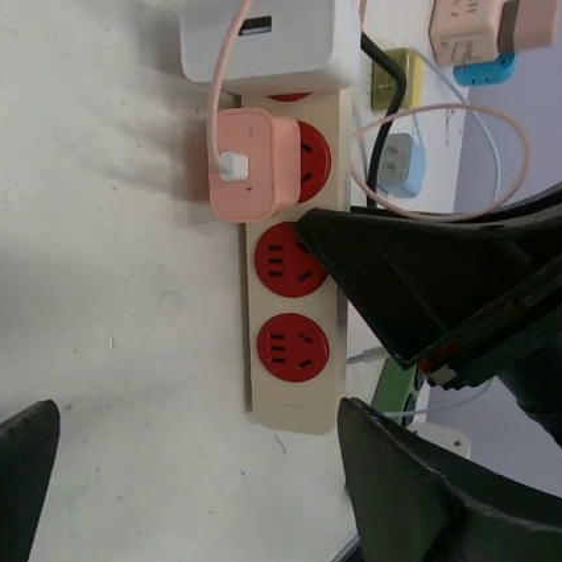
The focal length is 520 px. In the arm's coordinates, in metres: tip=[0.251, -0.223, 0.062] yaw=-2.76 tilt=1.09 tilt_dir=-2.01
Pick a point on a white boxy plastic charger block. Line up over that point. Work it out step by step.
White boxy plastic charger block: pixel (296, 45)
Where the gripper would land: (72, 372)
Offset right in the picture ≈ 0.050 m
Offset up in the picture ≈ 0.109 m
Picture right, in the arm's axes = (cos(yaw), sin(yaw)) = (cos(-2.76), sin(-2.76)) = (-0.928, -0.372)
Picture up, in the arm's axes = (-sin(yaw), cos(yaw)) = (0.372, -0.928)
Move = offset right · picture right + offset up · picture up = 0.050 · (-0.928, -0.372) + 0.109 · (0.372, -0.928) = (-0.006, -0.120) m
Target = tip + move = (0.251, -0.223) + (-0.006, -0.120) = (0.245, -0.343) m
Distance to move = √((-0.006)² + (-0.120)²) = 0.120 m
Lined up to begin with (within 0.02 m)? 0.120 ≥ 0.02, so no
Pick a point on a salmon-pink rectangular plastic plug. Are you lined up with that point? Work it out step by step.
Salmon-pink rectangular plastic plug: pixel (249, 132)
Where the gripper would land: (72, 372)
Offset right in the picture ≈ 0.056 m
Offset up in the picture ≈ 0.084 m
Picture right, in the arm's axes = (cos(yaw), sin(yaw)) = (cos(-2.76), sin(-2.76)) = (-0.928, -0.372)
Picture up, in the arm's axes = (-sin(yaw), cos(yaw)) = (0.372, -0.928)
Move = offset right · picture right + offset up · picture up = 0.056 · (-0.928, -0.372) + 0.084 · (0.372, -0.928) = (-0.021, -0.099) m
Target = tip + move = (0.251, -0.223) + (-0.021, -0.099) = (0.230, -0.322) m
Distance to move = √((-0.021)² + (-0.099)²) = 0.101 m
Lined up (within 0.02 m)? 0.101 ≥ 0.02, so no
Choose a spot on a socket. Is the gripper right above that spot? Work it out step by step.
Socket: pixel (302, 408)
Where the gripper would land: (72, 372)
Offset right in the picture ≈ 0.118 m
Offset up in the picture ≈ -0.042 m
Picture right, in the arm's axes = (cos(yaw), sin(yaw)) = (cos(-2.76), sin(-2.76)) = (-0.928, -0.372)
Picture up, in the arm's axes = (-sin(yaw), cos(yaw)) = (0.372, -0.928)
Move = offset right · picture right + offset up · picture up = 0.118 · (-0.928, -0.372) + (-0.042) · (0.372, -0.928) = (-0.125, -0.005) m
Target = tip + move = (0.251, -0.223) + (-0.125, -0.005) = (0.126, -0.228) m
Distance to move = √((-0.125)² + (-0.005)²) = 0.125 m
Lined up (within 0.02 m)? 0.125 ≥ 0.02, so no
